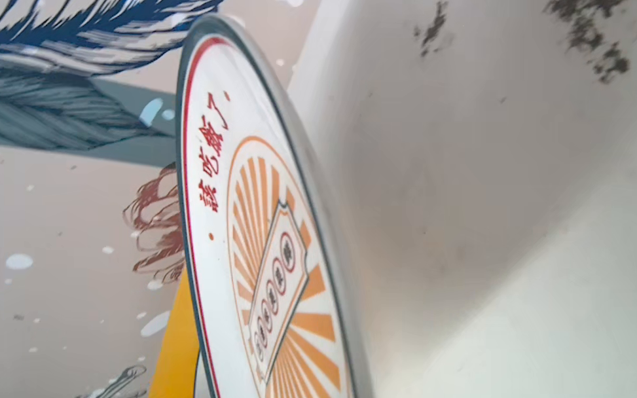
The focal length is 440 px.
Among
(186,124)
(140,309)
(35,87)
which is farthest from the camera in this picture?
(140,309)

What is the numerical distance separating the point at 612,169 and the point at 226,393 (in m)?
0.184

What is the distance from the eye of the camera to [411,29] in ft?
0.829

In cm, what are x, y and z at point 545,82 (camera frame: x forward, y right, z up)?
(17.1, 9.3, 4.5)

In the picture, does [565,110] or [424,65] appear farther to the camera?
[424,65]

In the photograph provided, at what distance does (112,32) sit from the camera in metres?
0.373

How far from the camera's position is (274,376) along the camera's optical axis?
162 millimetres

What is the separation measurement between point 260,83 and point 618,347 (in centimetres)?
14.2

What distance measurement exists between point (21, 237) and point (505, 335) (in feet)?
1.617

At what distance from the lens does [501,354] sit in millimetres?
183

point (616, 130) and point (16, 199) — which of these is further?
point (16, 199)

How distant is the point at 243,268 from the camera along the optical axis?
0.182 m

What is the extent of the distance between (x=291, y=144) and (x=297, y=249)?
0.040 metres

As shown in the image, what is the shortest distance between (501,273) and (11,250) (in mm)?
507

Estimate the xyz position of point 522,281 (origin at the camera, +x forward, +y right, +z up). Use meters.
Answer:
(0.175, 0.087, -0.033)

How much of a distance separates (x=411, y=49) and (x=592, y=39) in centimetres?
11.1

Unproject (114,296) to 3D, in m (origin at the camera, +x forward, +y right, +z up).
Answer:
(0.596, -0.252, -0.117)

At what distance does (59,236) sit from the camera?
50.6cm

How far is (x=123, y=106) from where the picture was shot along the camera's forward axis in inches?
16.48

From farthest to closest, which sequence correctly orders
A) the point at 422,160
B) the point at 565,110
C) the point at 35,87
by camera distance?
the point at 35,87 → the point at 422,160 → the point at 565,110

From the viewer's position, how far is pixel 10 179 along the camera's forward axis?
0.446 meters

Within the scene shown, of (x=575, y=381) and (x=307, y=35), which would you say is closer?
(x=575, y=381)

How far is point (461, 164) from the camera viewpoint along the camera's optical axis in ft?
0.687
